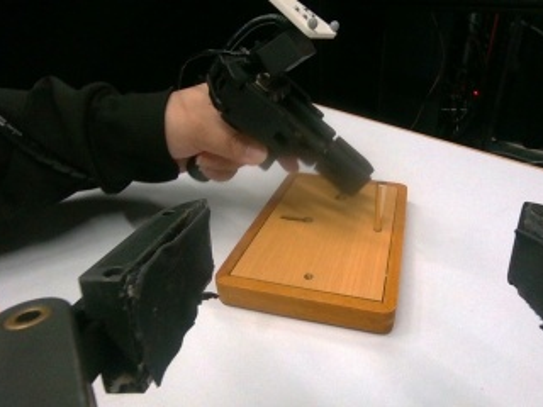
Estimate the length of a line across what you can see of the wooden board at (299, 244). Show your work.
Actual span ≈ 11.9 cm
Opposite edges: (242, 237), (399, 259)
Span in the image = √((399 − 242)² + (259 − 237)²) = 159 px
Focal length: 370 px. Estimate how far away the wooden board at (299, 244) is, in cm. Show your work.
Distance = focal length × actual span ÷ span in the image = 370 × 11.9 ÷ 159 = 27.7 cm
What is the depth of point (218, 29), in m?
1.037
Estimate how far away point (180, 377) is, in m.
0.206
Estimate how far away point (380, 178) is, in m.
0.422
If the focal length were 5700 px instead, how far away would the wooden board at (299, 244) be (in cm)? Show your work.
Distance = focal length × actual span ÷ span in the image = 5700 × 11.9 ÷ 159 = 426.6 cm
